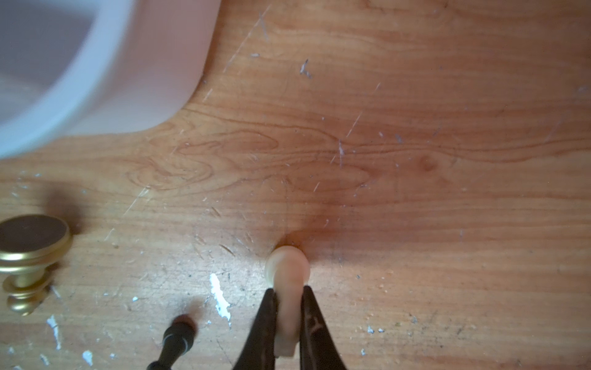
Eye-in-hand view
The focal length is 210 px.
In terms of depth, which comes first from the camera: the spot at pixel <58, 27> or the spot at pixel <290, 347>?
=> The spot at pixel <290, 347>
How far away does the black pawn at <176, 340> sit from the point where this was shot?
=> About 11.5 centimeters
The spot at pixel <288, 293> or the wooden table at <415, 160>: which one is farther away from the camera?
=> The wooden table at <415, 160>
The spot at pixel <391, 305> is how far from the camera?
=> About 12.3 centimeters
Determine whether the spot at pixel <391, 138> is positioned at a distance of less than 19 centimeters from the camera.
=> Yes
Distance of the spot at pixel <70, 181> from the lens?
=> About 11.4 centimeters
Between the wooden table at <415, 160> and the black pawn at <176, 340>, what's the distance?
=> About 16.0 centimeters
